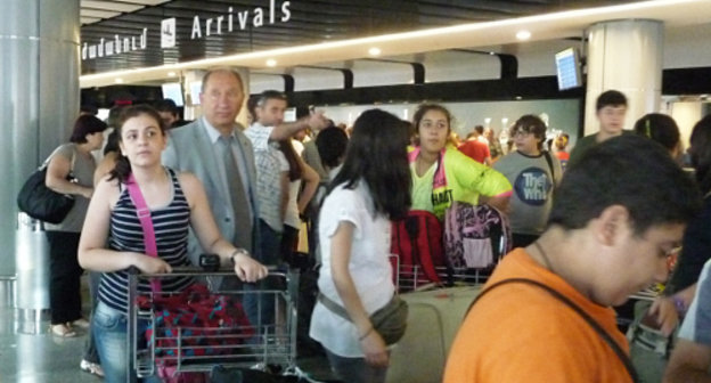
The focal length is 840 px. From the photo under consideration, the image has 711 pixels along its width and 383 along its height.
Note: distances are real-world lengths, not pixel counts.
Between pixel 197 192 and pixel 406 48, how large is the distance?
407 inches

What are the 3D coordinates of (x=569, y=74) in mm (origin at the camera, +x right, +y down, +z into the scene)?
(2855, -1560, 11211)

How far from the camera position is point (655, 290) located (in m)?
4.20

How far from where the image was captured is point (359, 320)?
2791 mm

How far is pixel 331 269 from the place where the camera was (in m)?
2.80

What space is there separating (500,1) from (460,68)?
9.48 metres

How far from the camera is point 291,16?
32.2 feet

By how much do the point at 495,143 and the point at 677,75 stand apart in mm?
3348

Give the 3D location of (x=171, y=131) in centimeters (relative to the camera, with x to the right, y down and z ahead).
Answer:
(-83, -27, 377)

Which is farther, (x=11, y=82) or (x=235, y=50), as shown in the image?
(x=235, y=50)

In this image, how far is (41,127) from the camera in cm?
655

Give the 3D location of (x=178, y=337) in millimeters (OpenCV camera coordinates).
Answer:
(-504, 417, 2389)

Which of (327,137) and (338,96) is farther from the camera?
(338,96)

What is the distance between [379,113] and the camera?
297 cm

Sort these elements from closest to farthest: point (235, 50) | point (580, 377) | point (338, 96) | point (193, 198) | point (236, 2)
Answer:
point (580, 377)
point (193, 198)
point (236, 2)
point (235, 50)
point (338, 96)

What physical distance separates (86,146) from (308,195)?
166 centimetres

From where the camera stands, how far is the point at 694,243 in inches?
106

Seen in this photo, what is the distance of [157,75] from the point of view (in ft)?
67.8

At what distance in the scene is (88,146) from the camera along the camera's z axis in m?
6.01

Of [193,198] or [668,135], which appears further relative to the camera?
[668,135]

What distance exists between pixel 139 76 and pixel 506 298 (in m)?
21.2

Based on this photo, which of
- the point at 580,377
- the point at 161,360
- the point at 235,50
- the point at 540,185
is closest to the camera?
the point at 580,377

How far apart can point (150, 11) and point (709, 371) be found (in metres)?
11.3
